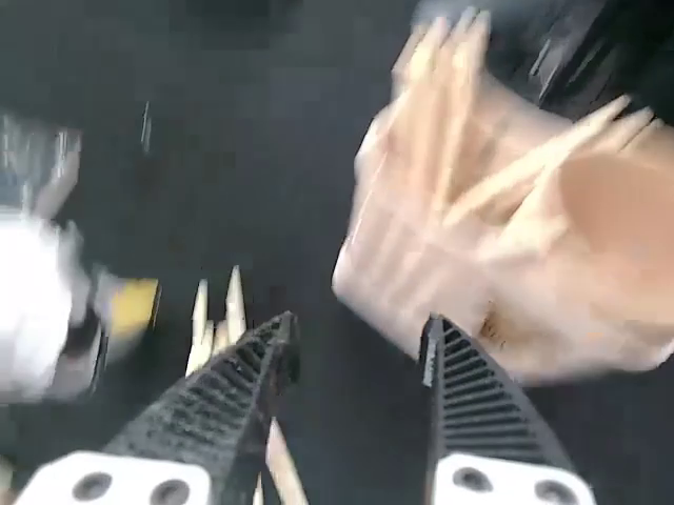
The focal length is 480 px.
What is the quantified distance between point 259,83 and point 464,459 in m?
0.339

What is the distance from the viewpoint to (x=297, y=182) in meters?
0.342

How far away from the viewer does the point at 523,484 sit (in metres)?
0.072

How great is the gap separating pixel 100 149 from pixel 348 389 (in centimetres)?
23.7

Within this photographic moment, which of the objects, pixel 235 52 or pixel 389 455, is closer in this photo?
pixel 389 455

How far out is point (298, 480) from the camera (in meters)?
0.288

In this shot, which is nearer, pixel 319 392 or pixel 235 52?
pixel 319 392

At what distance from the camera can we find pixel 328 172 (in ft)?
1.135

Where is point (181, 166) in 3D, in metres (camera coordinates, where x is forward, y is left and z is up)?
(0.339, 0.106, 0.055)

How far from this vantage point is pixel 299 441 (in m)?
0.294

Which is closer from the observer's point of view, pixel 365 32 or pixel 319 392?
pixel 319 392

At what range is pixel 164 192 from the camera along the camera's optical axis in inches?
13.10

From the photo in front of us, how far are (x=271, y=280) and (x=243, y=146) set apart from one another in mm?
101

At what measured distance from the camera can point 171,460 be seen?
0.259 ft

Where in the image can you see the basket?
(421,263)

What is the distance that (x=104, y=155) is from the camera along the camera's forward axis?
337 mm

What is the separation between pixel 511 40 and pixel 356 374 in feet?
1.008

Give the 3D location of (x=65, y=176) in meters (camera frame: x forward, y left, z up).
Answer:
(0.332, 0.183, 0.048)
